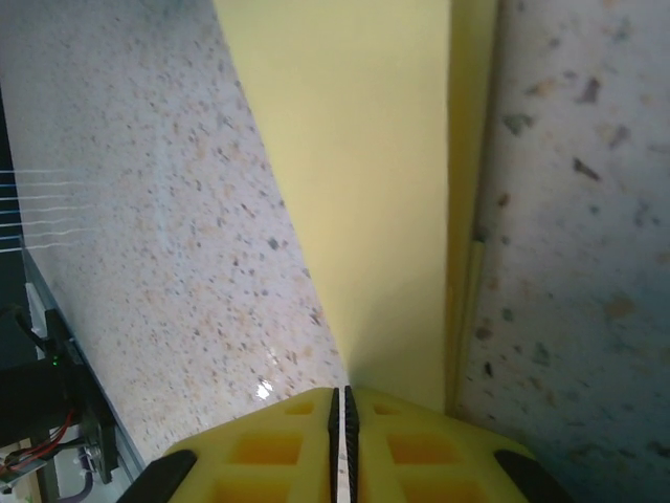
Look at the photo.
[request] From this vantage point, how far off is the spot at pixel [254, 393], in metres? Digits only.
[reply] 0.136
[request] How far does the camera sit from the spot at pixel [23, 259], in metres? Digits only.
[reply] 0.584
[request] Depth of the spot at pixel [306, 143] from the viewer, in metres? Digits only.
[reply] 0.086
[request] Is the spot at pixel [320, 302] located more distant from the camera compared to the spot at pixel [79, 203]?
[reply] Nope
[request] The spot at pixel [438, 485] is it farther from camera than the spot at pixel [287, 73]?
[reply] Nope
